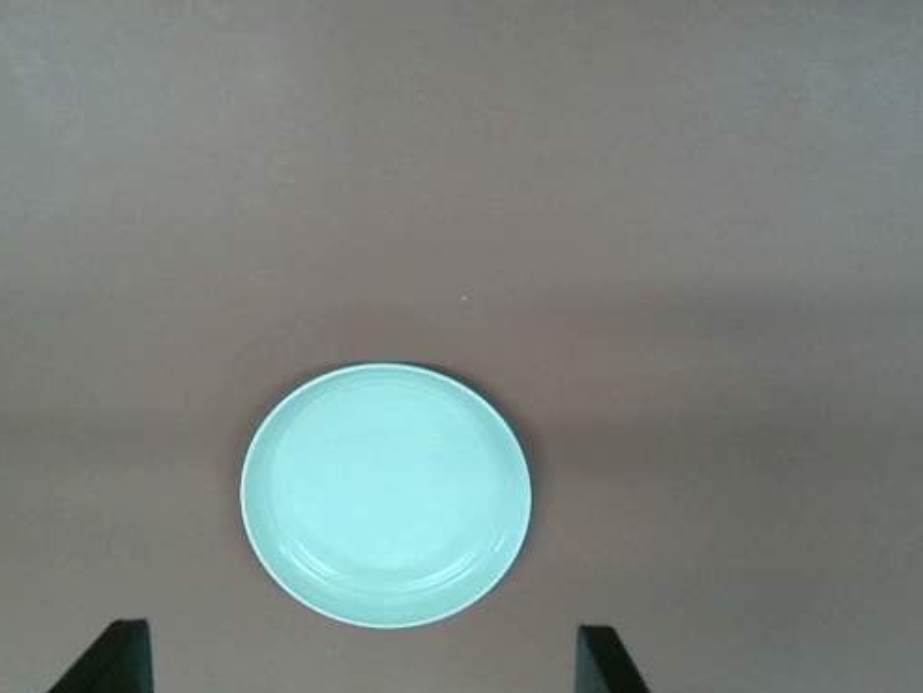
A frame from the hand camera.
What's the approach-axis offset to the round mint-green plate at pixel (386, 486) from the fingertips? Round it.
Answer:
approximately 0.35m
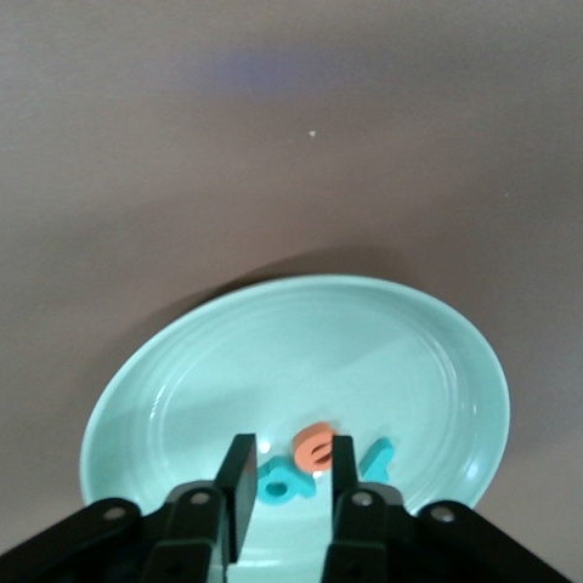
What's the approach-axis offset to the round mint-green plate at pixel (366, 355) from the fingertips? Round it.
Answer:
approximately 0.06m
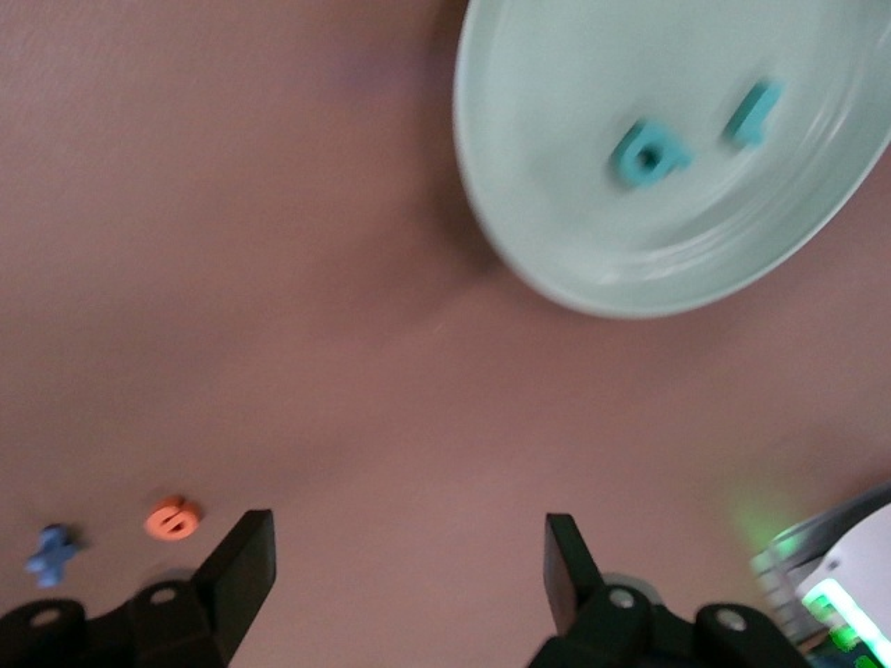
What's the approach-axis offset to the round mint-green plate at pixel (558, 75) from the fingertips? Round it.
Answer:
approximately 0.07m
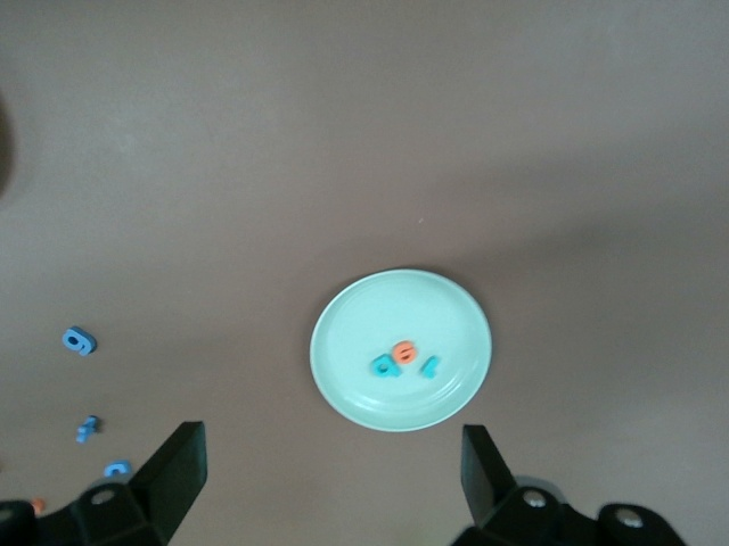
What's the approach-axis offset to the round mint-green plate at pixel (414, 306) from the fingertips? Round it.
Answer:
approximately 0.33m
